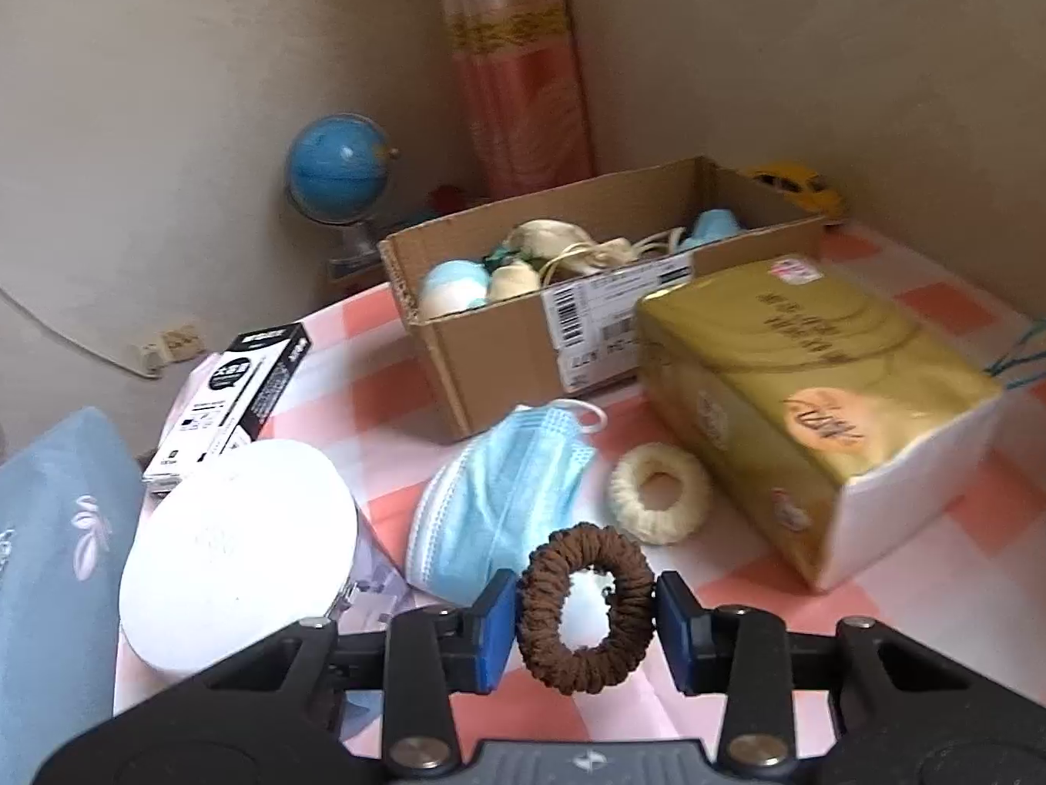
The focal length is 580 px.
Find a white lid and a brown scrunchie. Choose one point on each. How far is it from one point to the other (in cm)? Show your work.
White lid: at (246, 550), depth ≈ 15.7 cm
Brown scrunchie: at (580, 547), depth ≈ 14.2 cm
Gap in the image plane ≈ 10.7 cm
Depth gap = 15.7 - 14.2 = 1.5 cm
Distance = √(gap in the image plane² + depth gap²) = √(10.7² + 1.5²) = 10.8 cm
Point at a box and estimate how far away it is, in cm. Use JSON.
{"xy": [833, 418], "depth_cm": 17.3}
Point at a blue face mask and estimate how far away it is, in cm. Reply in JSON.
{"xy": [507, 491], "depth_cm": 21.0}
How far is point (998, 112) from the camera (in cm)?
25.3
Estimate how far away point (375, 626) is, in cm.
18.4
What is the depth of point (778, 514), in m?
0.20
